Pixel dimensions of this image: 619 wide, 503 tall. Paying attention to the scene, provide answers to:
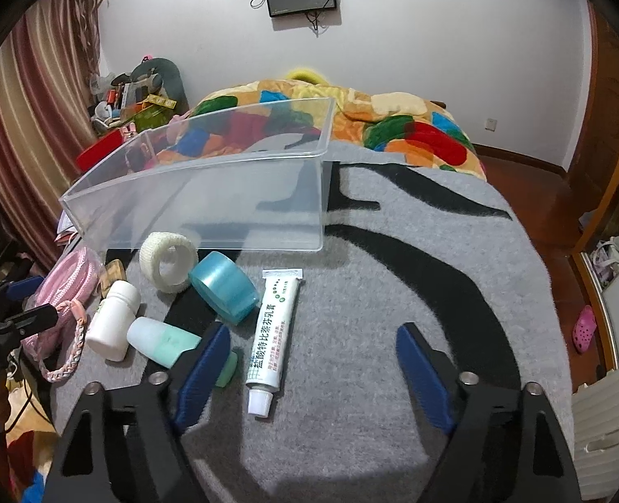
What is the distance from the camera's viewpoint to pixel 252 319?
0.446ft

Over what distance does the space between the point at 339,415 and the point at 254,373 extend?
0.139ft

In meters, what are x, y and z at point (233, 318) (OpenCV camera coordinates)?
(-0.039, 0.034, 0.122)

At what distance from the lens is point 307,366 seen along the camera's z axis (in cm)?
11.4

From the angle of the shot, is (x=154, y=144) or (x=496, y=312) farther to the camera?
(x=154, y=144)

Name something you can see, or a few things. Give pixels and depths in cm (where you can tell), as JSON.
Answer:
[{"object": "braided cord", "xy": [75, 347]}, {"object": "white bottle", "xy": [111, 319], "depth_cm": 11.4}, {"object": "bin", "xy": [202, 202], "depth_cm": 15.0}, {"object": "mint bottle", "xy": [165, 344], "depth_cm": 11.3}, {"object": "tube", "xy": [273, 329], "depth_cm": 11.7}, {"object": "blanket", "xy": [398, 284], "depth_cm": 14.2}]

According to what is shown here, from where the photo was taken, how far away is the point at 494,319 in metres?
0.113

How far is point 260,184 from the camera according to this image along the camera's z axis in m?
0.136

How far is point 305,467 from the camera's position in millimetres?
78

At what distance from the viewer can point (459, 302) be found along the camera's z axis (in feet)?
0.408

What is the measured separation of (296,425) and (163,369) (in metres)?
0.081

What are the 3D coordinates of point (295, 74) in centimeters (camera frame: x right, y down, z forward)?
(-9.0, -112.7, 132.6)

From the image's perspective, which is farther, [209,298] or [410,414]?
[209,298]

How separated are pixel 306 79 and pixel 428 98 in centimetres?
80.0

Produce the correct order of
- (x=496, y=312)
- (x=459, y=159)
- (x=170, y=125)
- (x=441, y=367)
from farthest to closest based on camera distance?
(x=459, y=159)
(x=170, y=125)
(x=496, y=312)
(x=441, y=367)

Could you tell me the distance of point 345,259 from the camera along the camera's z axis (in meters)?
0.161

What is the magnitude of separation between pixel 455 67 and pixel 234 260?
1769 millimetres

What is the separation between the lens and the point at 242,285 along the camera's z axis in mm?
119
